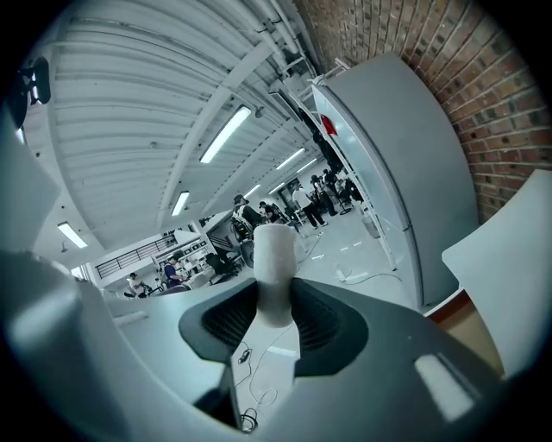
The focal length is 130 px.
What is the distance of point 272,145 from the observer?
3521mm

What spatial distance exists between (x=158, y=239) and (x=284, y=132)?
5.073 metres

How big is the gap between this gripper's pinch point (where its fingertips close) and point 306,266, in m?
2.307

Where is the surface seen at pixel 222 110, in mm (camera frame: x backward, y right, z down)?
(-1649, -853, -1677)

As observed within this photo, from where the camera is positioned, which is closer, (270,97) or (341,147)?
(341,147)

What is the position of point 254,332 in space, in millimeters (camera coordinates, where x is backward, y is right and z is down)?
(-1222, -246, 1374)

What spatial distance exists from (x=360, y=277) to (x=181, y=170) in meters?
3.267

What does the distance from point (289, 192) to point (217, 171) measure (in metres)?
2.654

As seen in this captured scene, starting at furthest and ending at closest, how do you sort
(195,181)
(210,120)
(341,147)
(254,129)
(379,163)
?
(195,181) > (254,129) > (210,120) > (341,147) > (379,163)

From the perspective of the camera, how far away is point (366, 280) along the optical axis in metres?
1.106

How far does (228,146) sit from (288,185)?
2.686m

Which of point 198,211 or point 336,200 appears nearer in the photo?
point 198,211

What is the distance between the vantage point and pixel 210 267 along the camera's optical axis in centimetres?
396.0

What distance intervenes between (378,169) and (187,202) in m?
4.467

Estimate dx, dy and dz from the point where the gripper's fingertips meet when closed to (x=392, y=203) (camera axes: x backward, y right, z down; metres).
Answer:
(-0.368, 0.542, -0.112)

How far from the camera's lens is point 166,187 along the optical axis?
2.395m

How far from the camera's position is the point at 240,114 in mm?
1487

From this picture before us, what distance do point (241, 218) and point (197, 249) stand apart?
303.7 cm

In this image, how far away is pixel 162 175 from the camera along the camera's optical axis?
6.892ft

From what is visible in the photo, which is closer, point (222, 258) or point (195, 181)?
point (195, 181)

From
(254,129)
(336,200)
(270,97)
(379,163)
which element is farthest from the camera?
(336,200)

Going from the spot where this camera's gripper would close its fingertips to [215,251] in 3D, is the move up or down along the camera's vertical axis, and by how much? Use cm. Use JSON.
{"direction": "down", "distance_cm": 121.0}

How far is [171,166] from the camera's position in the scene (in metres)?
2.052

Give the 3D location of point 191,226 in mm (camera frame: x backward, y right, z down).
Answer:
(-4112, -2949, 364)

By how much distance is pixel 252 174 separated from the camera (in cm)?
426.3

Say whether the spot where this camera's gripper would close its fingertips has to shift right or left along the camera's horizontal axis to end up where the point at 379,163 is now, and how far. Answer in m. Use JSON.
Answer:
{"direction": "right", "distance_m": 0.465}

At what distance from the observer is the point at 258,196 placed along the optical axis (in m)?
4.639
